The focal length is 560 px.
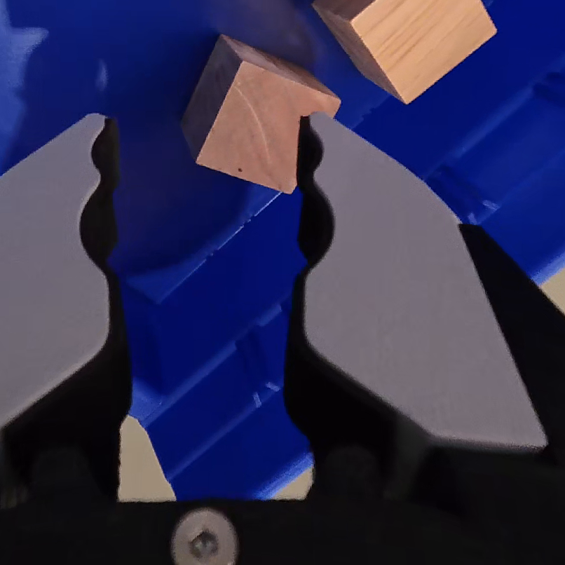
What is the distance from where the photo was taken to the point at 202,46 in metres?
0.197

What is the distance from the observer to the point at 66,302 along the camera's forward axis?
0.079 metres

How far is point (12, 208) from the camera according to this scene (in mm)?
92

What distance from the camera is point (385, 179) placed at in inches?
4.19
